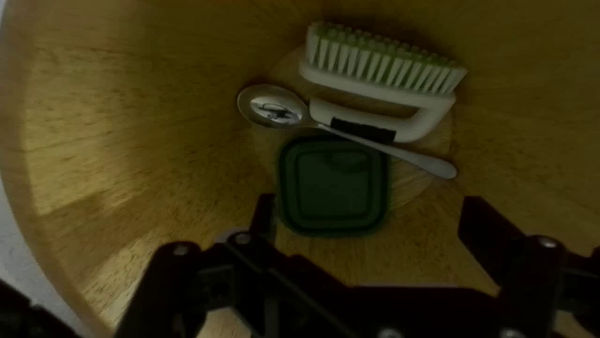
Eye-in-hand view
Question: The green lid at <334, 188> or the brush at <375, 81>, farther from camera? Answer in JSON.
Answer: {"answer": "green lid"}

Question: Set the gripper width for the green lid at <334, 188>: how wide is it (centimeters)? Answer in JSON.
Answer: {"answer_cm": 9.0}

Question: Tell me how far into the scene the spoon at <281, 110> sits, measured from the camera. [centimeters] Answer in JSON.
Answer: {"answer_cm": 25.7}

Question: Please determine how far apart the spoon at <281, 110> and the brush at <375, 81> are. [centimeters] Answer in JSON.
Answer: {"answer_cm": 7.3}

